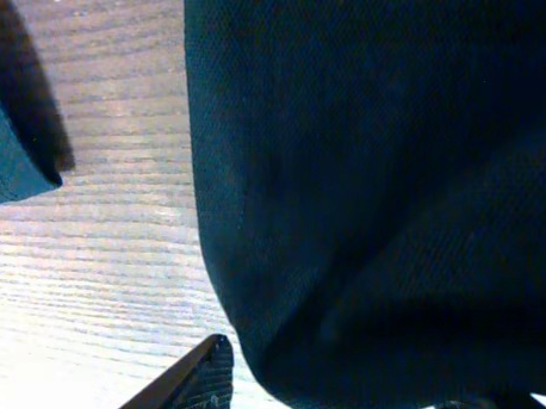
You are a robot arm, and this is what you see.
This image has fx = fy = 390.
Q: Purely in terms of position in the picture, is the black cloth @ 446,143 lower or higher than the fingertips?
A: higher
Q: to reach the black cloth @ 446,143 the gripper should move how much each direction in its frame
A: 2.5 centimetres right / 5.2 centimetres up / 0.2 centimetres forward
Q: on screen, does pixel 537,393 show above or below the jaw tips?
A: below
